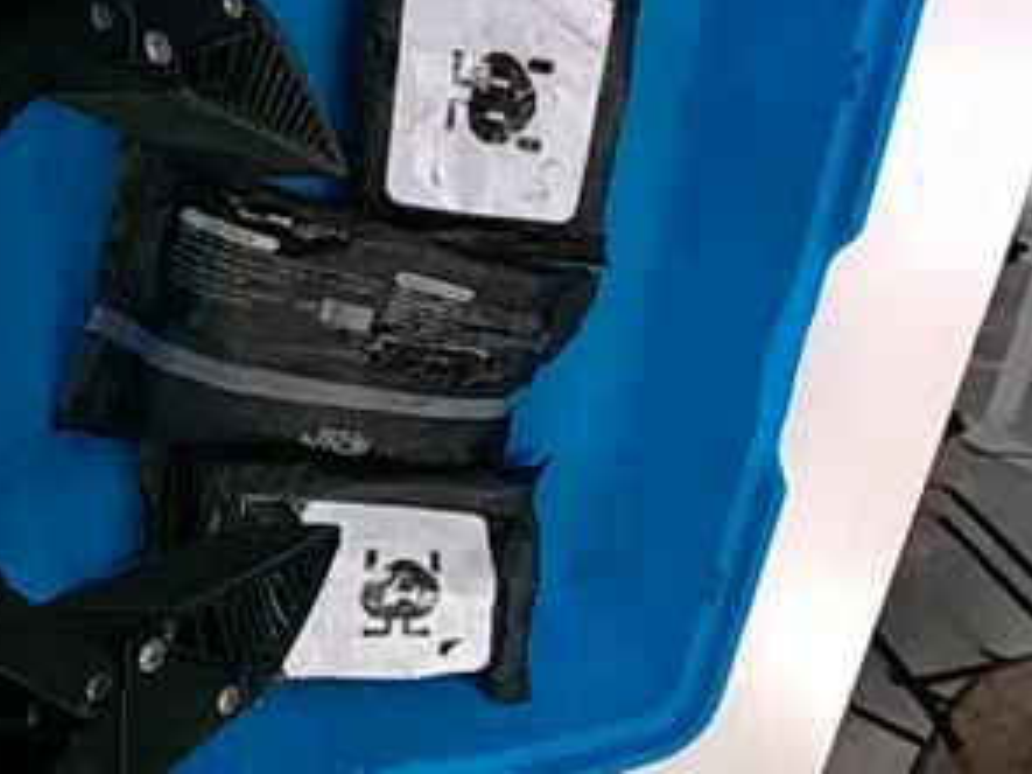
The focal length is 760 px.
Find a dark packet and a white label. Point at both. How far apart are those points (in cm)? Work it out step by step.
Dark packet: pixel (306, 327), depth ≈ 20.6 cm
White label: pixel (505, 33), depth ≈ 21.0 cm
Gap across the image ≈ 9.8 cm
Depth gap = 21.0 - 20.6 = 0.4 cm
Total distance = √(gap across the image² + depth gap²) = √(9.8² + 0.4²) = 9.8 cm
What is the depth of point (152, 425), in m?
0.206
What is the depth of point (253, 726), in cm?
24.7
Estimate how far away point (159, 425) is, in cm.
20.6
